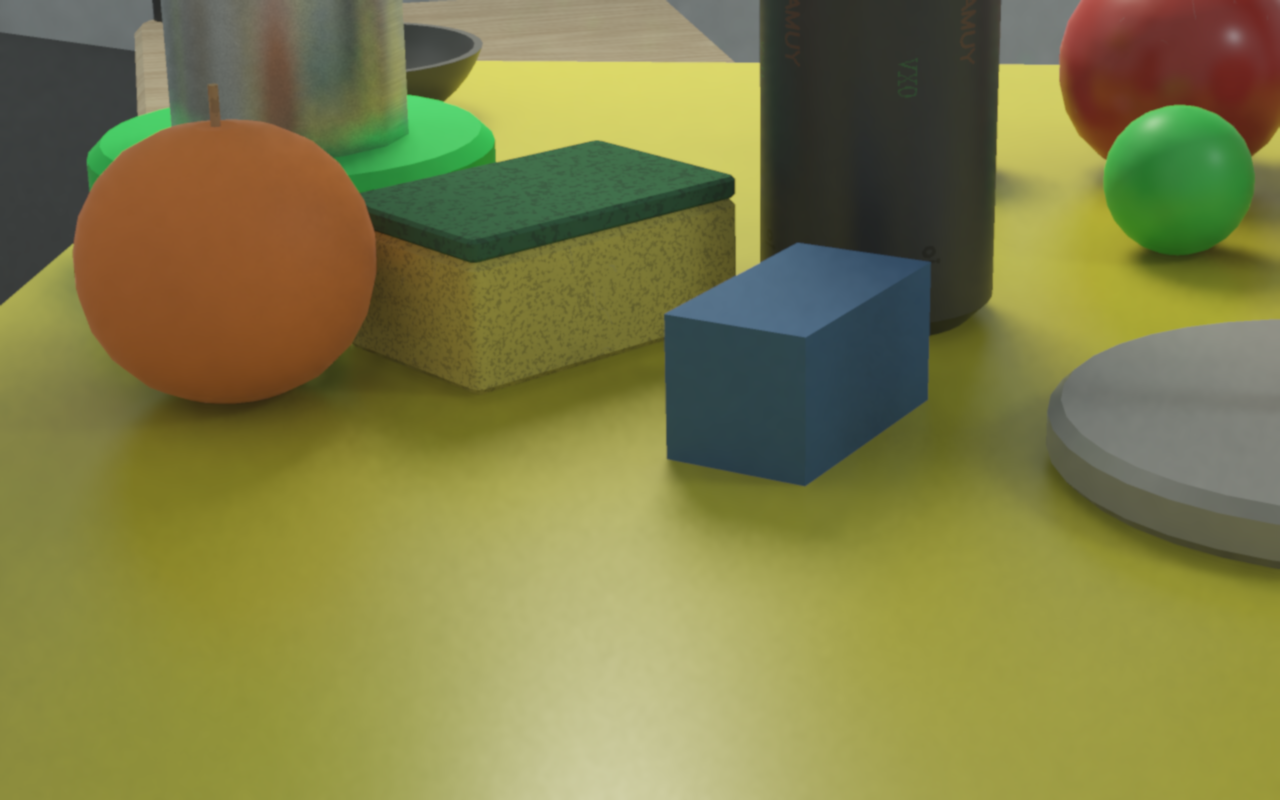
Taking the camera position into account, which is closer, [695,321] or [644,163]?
[695,321]

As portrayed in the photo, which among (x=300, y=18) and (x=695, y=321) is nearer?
(x=695, y=321)

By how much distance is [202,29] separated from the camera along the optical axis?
70.8cm

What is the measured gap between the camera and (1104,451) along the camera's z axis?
54.7cm

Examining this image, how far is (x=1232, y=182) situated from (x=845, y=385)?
18.8 centimetres

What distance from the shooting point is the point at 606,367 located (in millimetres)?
648

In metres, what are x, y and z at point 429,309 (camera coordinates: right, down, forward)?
(-0.053, -0.023, 0.634)

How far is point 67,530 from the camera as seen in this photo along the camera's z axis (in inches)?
21.73

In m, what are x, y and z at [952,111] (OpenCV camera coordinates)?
(0.079, -0.073, 0.643)

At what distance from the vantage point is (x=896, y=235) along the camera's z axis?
2.129 feet

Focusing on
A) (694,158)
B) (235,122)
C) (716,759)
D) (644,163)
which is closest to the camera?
(716,759)

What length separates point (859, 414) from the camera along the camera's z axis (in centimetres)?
58.7

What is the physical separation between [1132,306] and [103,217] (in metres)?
0.276

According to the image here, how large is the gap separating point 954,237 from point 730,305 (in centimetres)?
9.9

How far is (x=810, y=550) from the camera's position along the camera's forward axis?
0.534 m

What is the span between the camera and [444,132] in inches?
29.27

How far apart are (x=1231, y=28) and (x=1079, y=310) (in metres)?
0.140

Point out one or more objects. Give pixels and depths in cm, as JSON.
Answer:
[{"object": "sponge", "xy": [542, 261], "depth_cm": 63.0}]
